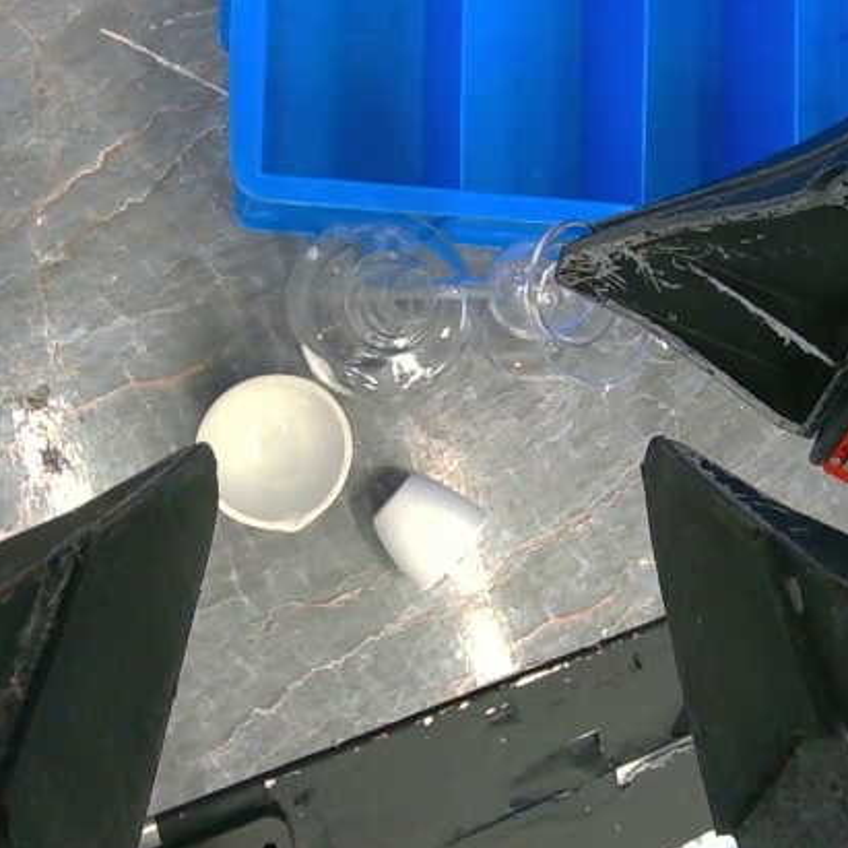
(1) How wide does the hand have to open to take the small white cup located at 430,525?
Solution: I'd say 3.9 centimetres.
(2) What's the camera depth reading for the white bowl located at 277,432?
Solution: Looks like 34.5 centimetres.
(3) Give me the depth of the small white cup located at 430,525.
Solution: Approximately 34.4 centimetres.
